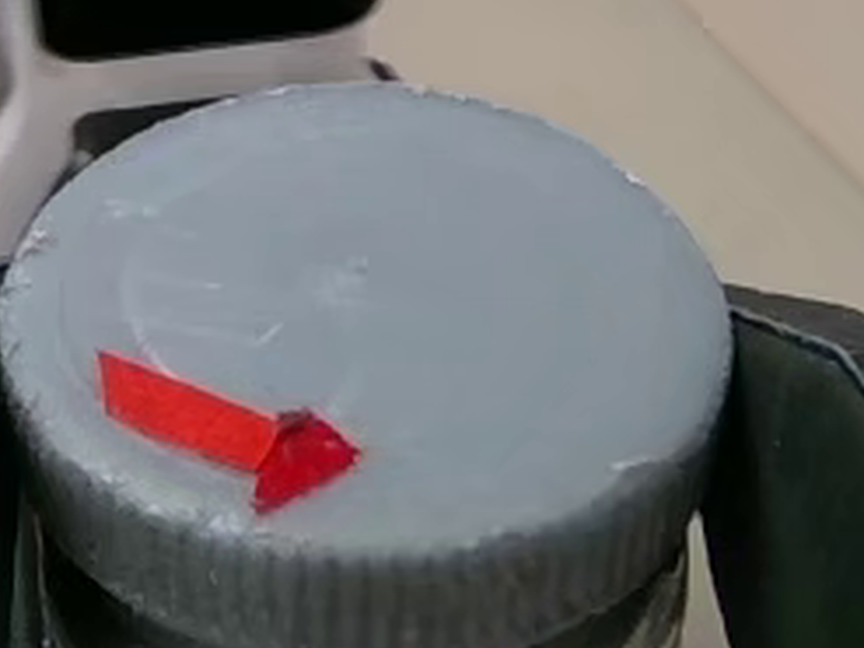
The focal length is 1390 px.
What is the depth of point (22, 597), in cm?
10.0
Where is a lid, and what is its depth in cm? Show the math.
Location: (421, 267)
Edge pixels: (5, 374), (725, 374)
Size in pixels = 725 − 5 = 720 px
Real size ≈ 4.4 cm
Distance = focal length × real size / size in pixels = 1390 × 4.4 / 720 = 8.5 cm
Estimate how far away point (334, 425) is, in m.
0.080
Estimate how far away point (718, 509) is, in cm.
9.3
